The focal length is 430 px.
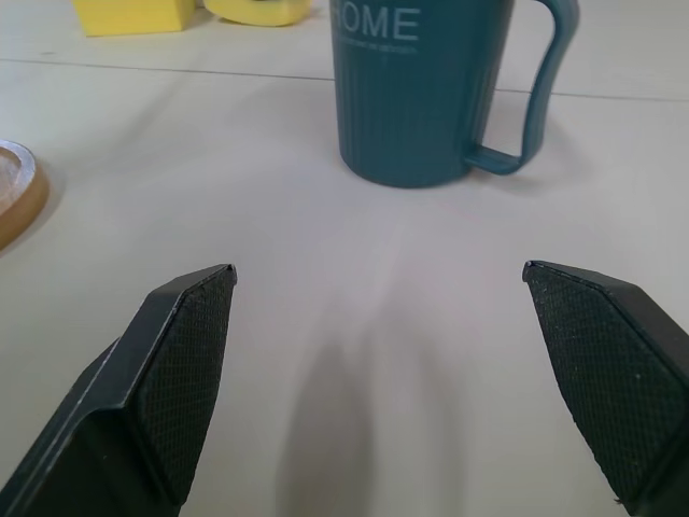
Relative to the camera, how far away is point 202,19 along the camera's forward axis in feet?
1.308

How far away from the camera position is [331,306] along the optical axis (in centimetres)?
15.5

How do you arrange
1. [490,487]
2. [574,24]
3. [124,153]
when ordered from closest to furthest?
[490,487]
[574,24]
[124,153]

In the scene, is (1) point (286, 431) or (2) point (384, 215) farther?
(2) point (384, 215)

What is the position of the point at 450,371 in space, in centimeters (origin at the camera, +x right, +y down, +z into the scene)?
(3.5, 3.6, 13.4)

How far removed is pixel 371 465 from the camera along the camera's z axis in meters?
0.115

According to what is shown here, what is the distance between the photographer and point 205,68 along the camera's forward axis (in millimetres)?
310

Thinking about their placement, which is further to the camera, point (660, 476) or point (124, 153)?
point (124, 153)

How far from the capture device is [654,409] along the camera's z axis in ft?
0.201

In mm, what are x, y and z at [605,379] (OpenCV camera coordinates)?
(45, 21, 71)

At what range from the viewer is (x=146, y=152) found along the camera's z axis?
23.2cm

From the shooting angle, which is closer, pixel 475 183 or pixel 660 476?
pixel 660 476

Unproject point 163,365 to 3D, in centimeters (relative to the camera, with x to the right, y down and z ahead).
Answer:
(-2.6, 1.6, 6.3)

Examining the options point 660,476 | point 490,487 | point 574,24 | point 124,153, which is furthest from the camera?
point 124,153

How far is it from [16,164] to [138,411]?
0.216 meters

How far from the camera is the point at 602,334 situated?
73 mm

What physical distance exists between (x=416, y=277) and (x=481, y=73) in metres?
0.086

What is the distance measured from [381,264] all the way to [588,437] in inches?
4.09

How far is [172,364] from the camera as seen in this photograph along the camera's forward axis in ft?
0.217

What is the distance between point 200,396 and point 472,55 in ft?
0.501

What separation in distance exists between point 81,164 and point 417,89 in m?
0.181

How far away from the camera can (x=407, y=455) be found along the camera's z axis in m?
0.117

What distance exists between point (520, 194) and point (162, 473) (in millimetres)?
187
